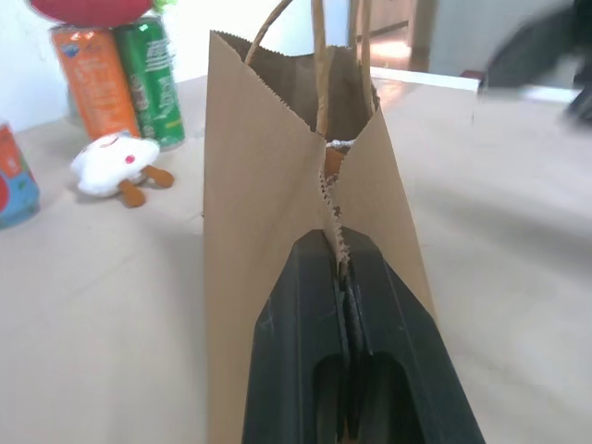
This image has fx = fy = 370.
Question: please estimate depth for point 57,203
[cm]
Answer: 36.0 cm

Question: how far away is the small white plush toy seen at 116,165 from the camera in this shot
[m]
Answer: 0.354 m

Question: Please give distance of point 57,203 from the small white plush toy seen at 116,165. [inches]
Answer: 2.9 in

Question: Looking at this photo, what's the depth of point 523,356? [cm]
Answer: 20.0 cm

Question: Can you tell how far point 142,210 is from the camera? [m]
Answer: 0.343 m

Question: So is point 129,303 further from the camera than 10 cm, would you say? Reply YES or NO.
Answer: YES

